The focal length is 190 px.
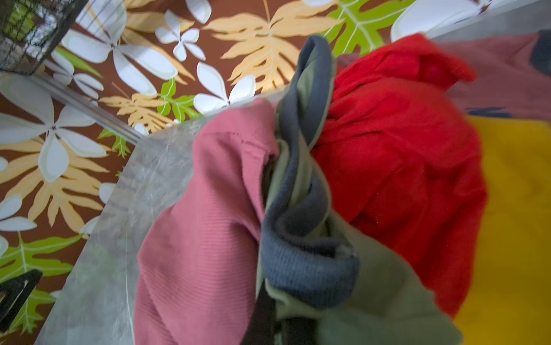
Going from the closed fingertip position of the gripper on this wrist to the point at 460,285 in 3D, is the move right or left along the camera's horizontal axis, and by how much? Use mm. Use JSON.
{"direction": "right", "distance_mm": 122}

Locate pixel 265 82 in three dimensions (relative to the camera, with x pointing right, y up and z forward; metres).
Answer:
(-0.022, 0.198, 0.458)

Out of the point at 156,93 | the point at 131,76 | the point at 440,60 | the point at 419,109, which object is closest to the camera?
the point at 419,109

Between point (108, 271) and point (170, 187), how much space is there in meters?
0.227

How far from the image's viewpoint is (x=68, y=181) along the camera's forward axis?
1.969 ft

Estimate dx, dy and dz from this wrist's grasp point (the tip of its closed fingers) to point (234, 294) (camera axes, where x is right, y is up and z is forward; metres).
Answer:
(-0.020, -0.008, 0.004)

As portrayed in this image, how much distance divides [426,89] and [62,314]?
801 millimetres

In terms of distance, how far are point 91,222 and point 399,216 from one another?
866mm

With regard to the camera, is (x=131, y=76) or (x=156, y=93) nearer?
(x=131, y=76)

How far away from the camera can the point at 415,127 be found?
135 millimetres

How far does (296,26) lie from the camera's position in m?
0.345

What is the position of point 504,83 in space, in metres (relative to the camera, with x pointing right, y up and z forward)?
(0.234, 0.084, 0.196)

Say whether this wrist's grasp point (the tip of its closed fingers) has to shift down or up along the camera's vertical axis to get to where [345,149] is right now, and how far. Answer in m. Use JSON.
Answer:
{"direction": "up", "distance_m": 0.067}

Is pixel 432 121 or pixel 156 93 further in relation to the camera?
pixel 156 93

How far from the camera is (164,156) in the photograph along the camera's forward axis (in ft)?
1.835

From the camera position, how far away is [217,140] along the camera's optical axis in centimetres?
13.1

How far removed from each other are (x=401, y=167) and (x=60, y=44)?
73.8 cm

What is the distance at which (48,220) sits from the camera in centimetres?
55.8

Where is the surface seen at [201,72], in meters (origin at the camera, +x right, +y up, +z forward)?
(-0.178, 0.224, 0.464)

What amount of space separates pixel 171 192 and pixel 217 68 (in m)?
0.292

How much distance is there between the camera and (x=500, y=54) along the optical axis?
219 mm

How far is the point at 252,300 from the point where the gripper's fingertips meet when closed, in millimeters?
16

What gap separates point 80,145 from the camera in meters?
0.630

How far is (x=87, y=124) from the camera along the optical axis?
2.136ft

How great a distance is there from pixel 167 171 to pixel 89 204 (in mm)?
366

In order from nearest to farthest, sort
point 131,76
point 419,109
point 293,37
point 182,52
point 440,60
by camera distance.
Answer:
point 419,109 → point 440,60 → point 293,37 → point 182,52 → point 131,76
